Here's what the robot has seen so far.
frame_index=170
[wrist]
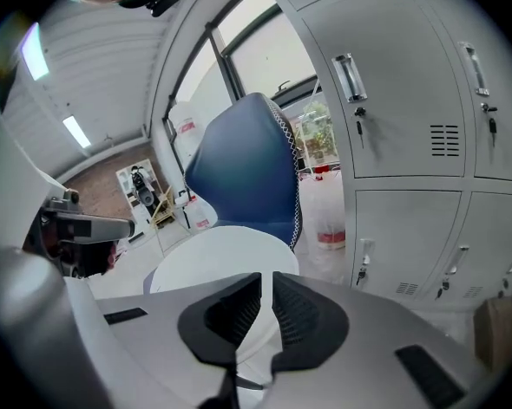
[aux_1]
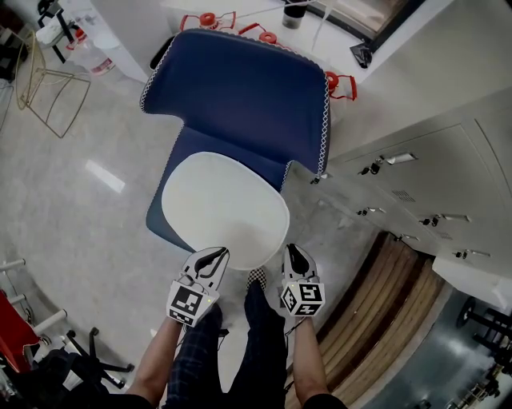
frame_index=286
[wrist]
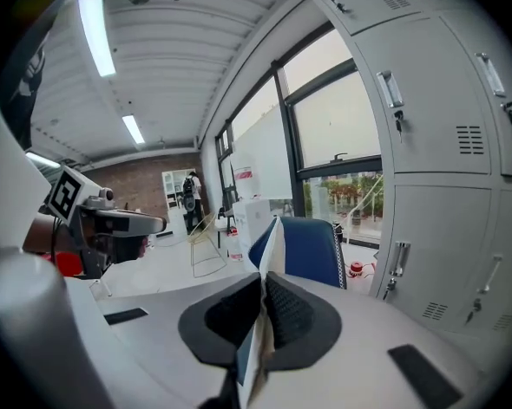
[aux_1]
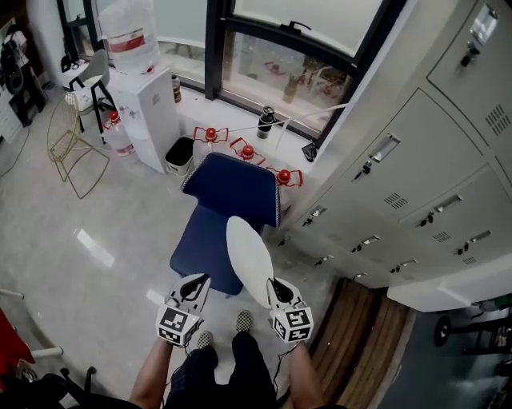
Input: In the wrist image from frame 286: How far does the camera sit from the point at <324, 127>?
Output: 41.3 inches
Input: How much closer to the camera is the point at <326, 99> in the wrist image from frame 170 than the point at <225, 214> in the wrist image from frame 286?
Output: 83.8 inches
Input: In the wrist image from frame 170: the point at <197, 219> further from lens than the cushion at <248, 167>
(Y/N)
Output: Y
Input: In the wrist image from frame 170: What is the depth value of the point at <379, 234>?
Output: 10.2 inches
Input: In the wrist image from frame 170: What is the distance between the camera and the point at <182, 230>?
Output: 89.3 inches
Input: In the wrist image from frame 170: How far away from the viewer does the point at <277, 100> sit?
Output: 37.3 inches
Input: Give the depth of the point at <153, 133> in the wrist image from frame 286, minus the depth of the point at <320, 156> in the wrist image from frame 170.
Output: 70.6 inches
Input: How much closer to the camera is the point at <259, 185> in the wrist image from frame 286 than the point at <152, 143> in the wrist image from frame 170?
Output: 72.8 inches
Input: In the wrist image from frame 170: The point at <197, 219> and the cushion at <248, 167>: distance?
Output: 50.7 inches
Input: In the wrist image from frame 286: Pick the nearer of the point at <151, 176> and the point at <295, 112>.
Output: The point at <295, 112>
